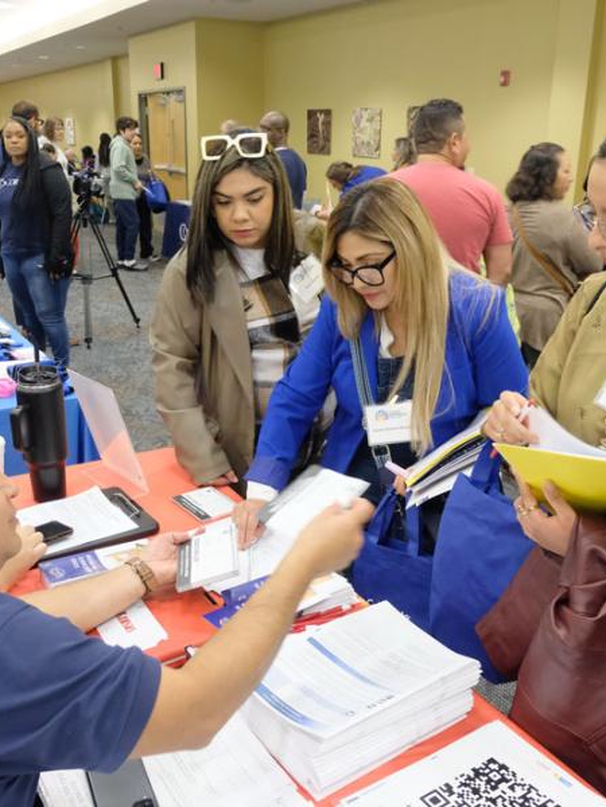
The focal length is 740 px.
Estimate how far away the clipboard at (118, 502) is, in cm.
157.3
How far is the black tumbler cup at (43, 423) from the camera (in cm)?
167.0
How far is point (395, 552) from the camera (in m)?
1.554
